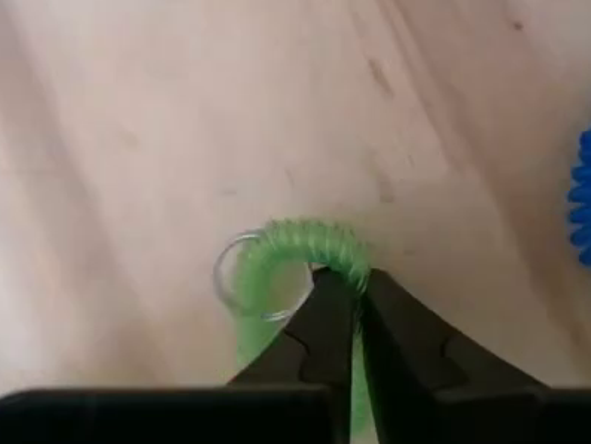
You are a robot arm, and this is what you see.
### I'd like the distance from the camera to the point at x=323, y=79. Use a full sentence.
The point at x=323, y=79 lies at roughly 11.8 centimeters from the camera.

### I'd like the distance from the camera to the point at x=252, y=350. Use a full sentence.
The point at x=252, y=350 lies at roughly 14.0 centimeters from the camera.

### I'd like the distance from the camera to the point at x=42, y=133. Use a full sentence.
The point at x=42, y=133 lies at roughly 17.3 centimeters from the camera.

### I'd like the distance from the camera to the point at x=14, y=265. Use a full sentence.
The point at x=14, y=265 lies at roughly 19.4 centimeters from the camera.

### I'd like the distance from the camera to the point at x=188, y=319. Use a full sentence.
The point at x=188, y=319 lies at roughly 15.3 centimeters from the camera.

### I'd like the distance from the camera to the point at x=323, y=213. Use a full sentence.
The point at x=323, y=213 lies at roughly 12.4 centimeters from the camera.

